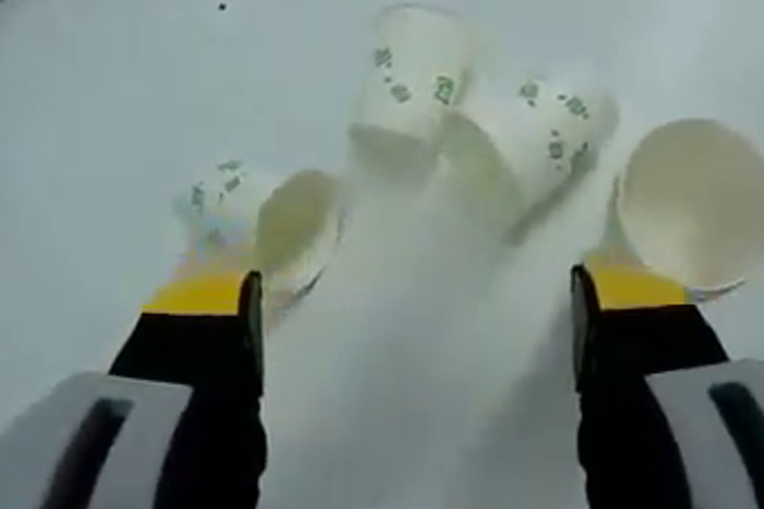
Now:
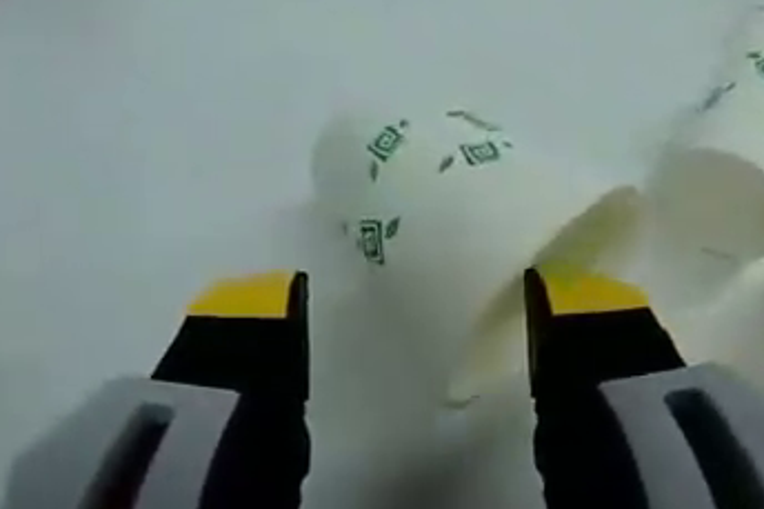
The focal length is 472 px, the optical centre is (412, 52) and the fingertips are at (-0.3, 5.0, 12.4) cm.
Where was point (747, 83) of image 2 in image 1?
[371, 74]
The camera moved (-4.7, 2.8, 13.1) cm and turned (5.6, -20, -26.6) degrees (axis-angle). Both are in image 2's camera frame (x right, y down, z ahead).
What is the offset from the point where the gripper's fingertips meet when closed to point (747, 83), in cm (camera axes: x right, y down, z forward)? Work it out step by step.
Same point in image 1: (371, 74)
Lens distortion: too large to triangulate
Depth ≈ 13.3 cm
Right of the camera ≈ 11.6 cm
Down from the camera ≈ 1.1 cm
Offset = (right, down, depth) - fingertips = (11.6, 1.1, 13.3) - (-0.3, 5.0, 12.4) = (11.9, -3.9, 0.9) cm
If I closed now, would that point be between the fingertips? no
